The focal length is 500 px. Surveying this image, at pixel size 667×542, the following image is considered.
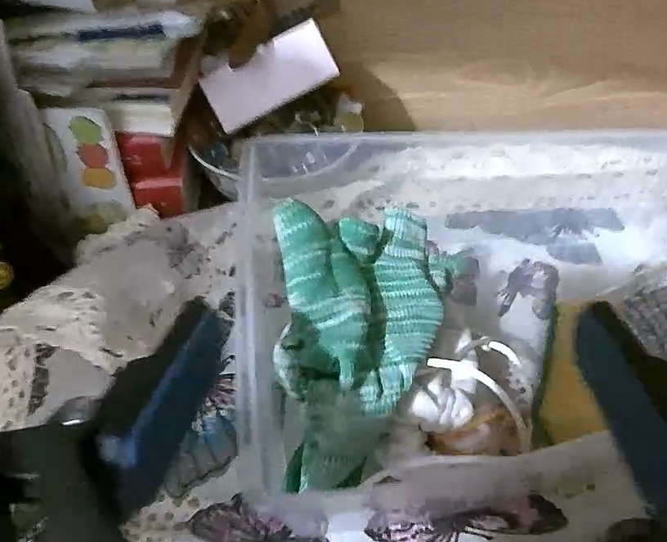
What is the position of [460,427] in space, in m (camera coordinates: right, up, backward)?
(0.042, -0.055, -0.164)

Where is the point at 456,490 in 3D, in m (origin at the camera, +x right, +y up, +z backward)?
(0.034, -0.068, -0.139)

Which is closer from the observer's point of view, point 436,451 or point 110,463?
point 110,463

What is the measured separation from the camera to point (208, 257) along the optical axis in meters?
0.24

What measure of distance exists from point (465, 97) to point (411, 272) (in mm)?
240

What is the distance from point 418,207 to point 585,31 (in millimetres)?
206

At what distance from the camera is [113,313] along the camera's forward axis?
0.19m

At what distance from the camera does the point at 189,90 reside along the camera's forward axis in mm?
243

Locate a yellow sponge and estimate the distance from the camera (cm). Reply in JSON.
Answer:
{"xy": [557, 381], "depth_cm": 22.0}

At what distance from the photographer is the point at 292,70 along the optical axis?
254mm

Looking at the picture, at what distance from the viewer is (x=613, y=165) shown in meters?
0.26

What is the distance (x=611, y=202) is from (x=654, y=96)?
0.540 ft

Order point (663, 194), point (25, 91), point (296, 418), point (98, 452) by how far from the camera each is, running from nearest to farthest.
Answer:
1. point (98, 452)
2. point (296, 418)
3. point (25, 91)
4. point (663, 194)

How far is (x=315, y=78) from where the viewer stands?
0.26m

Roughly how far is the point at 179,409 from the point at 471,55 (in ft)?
1.08

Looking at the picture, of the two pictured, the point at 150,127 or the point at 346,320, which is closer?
the point at 346,320

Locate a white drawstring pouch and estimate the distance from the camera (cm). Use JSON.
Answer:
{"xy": [447, 396], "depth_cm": 16.2}

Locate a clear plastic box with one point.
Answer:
(268, 266)

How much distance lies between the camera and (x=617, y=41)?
13.03 inches

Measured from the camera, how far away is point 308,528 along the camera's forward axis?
178 mm

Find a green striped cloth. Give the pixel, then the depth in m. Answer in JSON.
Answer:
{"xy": [359, 299], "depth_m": 0.154}
